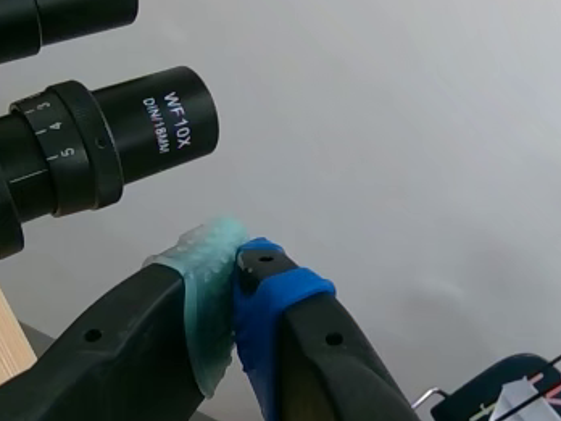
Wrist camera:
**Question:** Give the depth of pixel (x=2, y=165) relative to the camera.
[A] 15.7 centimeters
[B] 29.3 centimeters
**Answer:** A

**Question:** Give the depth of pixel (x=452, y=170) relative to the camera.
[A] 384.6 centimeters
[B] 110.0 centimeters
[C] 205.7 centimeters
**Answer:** B

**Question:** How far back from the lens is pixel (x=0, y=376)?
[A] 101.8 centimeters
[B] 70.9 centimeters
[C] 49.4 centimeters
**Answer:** C

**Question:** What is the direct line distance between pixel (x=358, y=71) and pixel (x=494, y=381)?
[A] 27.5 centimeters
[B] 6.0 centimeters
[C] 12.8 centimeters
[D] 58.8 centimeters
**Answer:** D

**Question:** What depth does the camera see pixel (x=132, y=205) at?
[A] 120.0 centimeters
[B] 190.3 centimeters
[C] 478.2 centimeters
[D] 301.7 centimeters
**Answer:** A

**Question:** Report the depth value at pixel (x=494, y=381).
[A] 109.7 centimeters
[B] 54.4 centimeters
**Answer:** A

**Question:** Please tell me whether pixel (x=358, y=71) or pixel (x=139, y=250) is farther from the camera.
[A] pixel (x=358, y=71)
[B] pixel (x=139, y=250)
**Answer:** B

